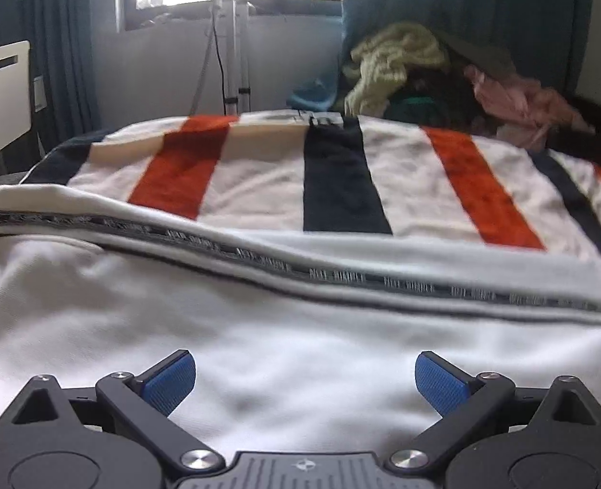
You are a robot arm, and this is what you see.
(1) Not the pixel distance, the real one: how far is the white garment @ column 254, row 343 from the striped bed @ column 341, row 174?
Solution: around 31.9 centimetres
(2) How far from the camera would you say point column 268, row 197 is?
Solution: around 42.4 centimetres
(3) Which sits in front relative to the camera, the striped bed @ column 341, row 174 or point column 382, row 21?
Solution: the striped bed @ column 341, row 174
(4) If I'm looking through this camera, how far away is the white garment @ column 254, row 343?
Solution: around 21.9 centimetres
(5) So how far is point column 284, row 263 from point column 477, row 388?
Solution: around 20.0 centimetres
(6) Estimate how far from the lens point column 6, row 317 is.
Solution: around 19.0 centimetres
